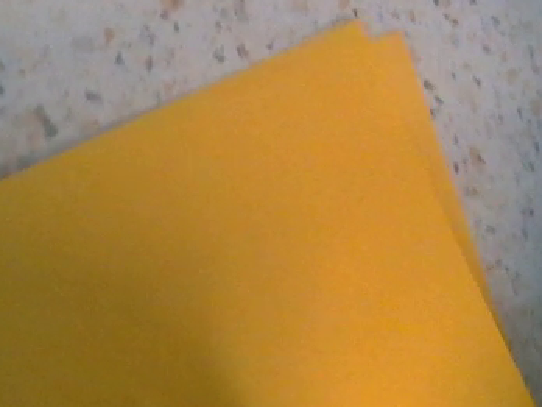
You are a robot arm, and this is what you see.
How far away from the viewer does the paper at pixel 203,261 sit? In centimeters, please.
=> 9.5 cm.
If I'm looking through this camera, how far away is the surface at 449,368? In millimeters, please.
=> 121 mm.
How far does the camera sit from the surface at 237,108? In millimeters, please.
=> 101 mm.
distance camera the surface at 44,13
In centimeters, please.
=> 8.6 cm.
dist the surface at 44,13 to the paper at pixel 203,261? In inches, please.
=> 1.7 in.
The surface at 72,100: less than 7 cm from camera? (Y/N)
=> N.
